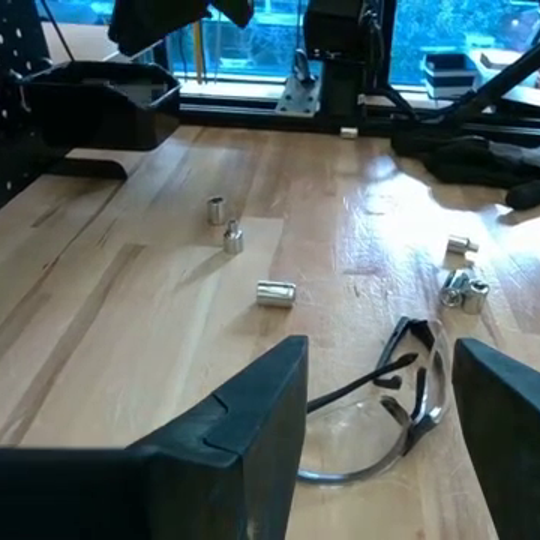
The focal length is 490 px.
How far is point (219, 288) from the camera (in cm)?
35.9
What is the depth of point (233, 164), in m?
0.538
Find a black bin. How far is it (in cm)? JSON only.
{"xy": [104, 104], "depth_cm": 38.6}
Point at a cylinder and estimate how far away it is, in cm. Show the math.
Location: (275, 291)
Edge pixels: (257, 292), (295, 296)
Apparent size = sqrt((295 - 257)^2 + (296 - 292)^2) = 38 px
Real size ≈ 2.7 cm
Depth = focal length * real size / apparent size = 490 * 2.7 / 38 = 34.8 cm
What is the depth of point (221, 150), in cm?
56.7
